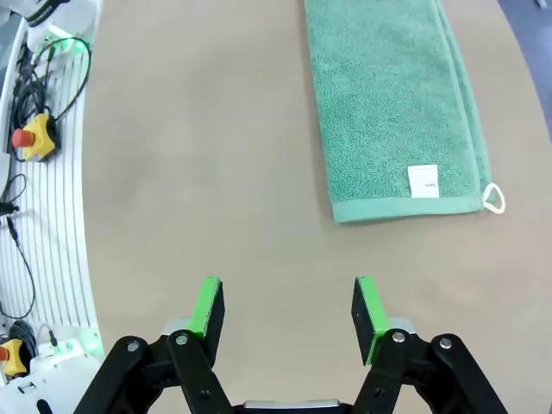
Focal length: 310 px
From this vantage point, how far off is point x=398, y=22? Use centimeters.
30.0 cm

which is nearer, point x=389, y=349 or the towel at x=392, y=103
point x=389, y=349

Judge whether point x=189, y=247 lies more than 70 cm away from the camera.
no

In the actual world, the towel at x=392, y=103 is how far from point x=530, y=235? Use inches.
8.5 in

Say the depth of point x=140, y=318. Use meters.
0.338 m

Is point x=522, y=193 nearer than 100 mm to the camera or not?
no

